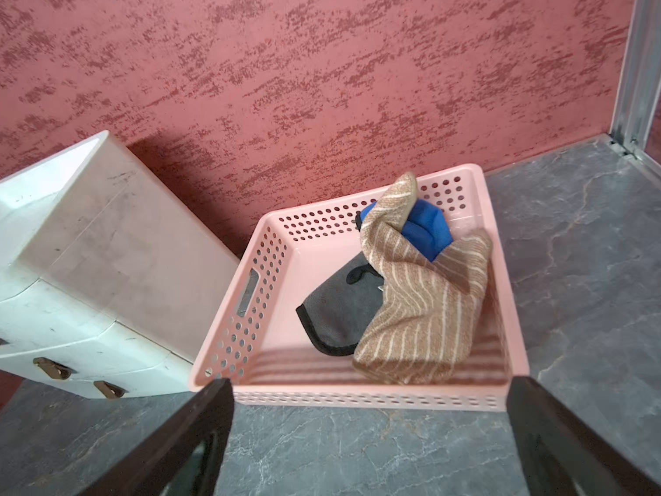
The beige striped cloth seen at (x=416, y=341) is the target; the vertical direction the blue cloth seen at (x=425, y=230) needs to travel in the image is down.
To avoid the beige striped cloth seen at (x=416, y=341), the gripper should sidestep left.
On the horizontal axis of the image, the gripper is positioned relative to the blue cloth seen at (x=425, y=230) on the left.
